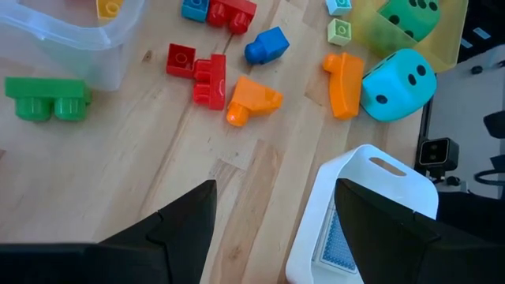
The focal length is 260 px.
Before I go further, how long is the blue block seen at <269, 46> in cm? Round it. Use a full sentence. The maximum extent of the blue block seen at <269, 46> is roughly 6 cm.
